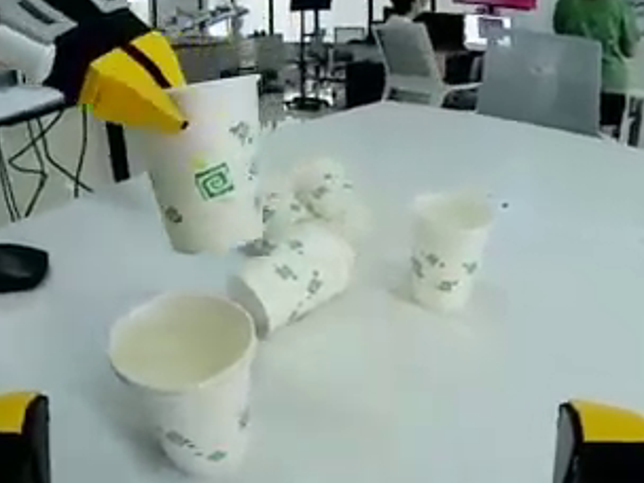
Give your best guess for how wide the white printed paper cup at (204, 168) is.
Answer:
5.4 centimetres.
Let me check the distance from the white printed paper cup at (204, 168) to the open-mouthed near-edge cup at (185, 373).
Answer:
9.6 centimetres.
